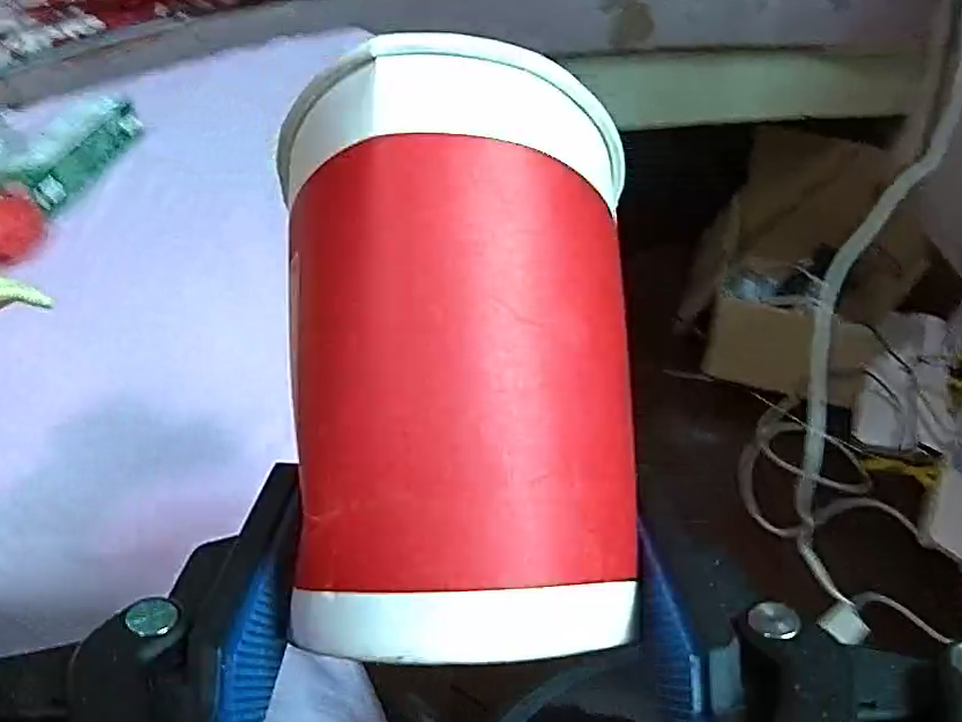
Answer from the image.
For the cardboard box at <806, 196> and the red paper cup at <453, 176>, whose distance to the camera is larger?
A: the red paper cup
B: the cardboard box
B
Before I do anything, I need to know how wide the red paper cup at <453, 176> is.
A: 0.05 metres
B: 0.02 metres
A
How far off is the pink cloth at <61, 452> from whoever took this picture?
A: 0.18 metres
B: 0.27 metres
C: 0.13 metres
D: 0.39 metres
B
